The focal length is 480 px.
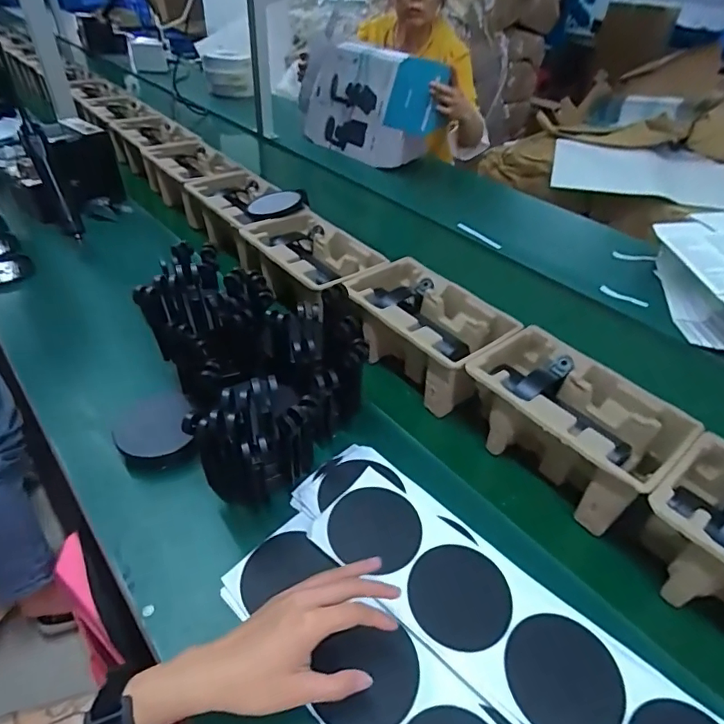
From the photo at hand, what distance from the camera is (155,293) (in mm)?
525

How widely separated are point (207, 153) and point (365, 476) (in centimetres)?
86.6

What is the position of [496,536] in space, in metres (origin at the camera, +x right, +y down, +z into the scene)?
(0.148, 0.193, 0.530)

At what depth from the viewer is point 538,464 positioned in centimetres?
59.2

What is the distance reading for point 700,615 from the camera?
1.528 feet

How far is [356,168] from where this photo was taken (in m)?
1.441

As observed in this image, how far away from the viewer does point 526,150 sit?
6.710 feet

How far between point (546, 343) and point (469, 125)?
105.5 cm

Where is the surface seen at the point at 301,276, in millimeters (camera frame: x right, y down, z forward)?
(-88, -124, 690)

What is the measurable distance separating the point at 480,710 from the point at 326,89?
156.0 centimetres

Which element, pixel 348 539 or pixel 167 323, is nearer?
pixel 348 539

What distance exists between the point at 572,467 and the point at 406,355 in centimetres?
26.4

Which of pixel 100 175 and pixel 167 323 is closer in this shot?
pixel 167 323

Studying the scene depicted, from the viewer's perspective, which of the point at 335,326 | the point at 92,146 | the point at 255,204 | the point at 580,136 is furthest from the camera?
the point at 580,136

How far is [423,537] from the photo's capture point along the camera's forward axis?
1.595 ft

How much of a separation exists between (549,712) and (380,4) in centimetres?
288.4

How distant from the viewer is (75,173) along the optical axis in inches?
39.32

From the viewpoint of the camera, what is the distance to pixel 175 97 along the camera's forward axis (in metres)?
1.815

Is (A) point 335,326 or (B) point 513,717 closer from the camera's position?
(B) point 513,717

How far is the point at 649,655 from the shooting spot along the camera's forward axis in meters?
0.430

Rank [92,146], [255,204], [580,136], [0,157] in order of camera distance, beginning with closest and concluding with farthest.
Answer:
[255,204] < [92,146] < [0,157] < [580,136]

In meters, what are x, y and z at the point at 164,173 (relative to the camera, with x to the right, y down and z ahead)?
(-0.406, -0.387, 0.984)

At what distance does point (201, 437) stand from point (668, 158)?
2.194 m
